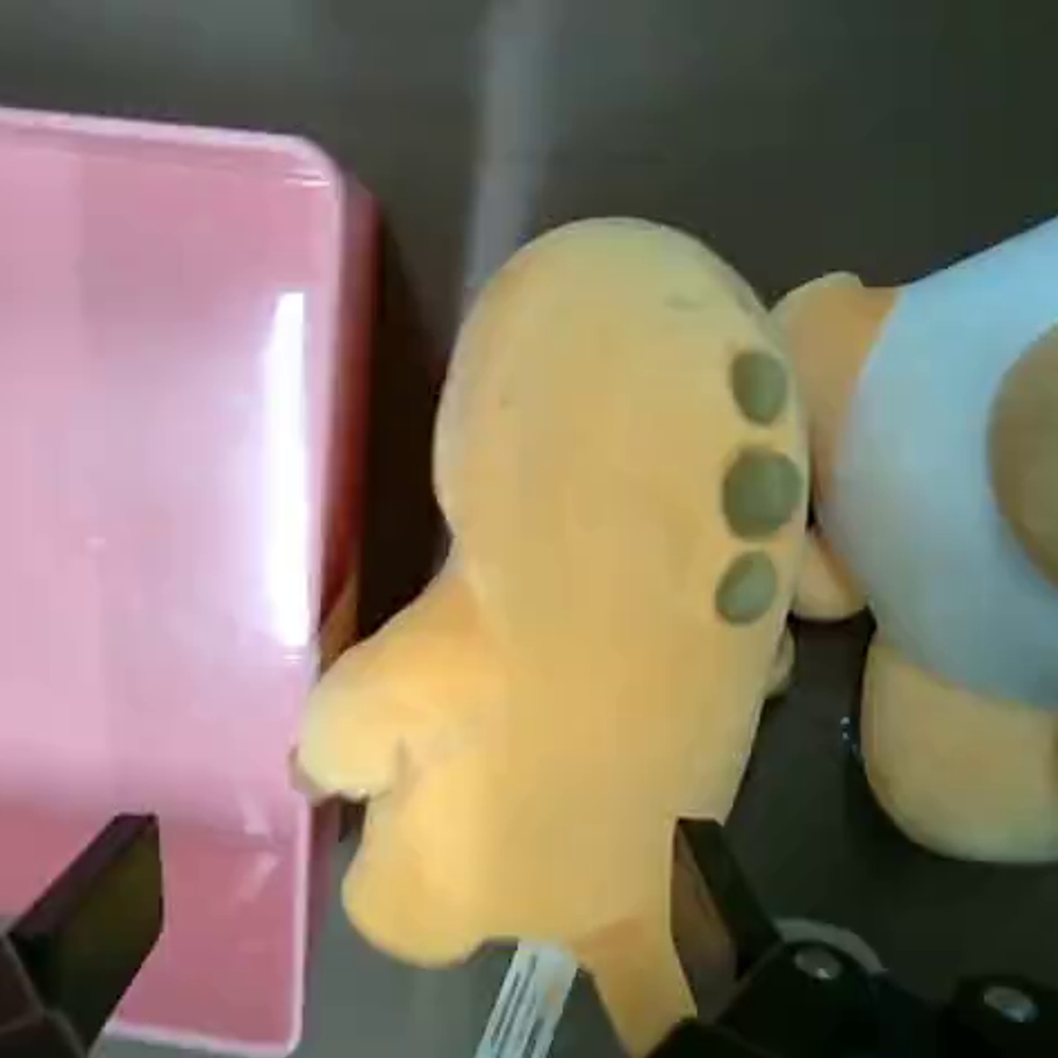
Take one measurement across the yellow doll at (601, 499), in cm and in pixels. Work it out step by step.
Physical span: about 22.6 cm
Edges: (476, 946), (677, 234)
Apparent span = sqrt((677 - 476)^2 + (946 - 234)^2) = 740 px
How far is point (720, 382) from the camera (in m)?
0.219
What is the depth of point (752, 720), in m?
0.259
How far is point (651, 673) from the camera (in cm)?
23.5
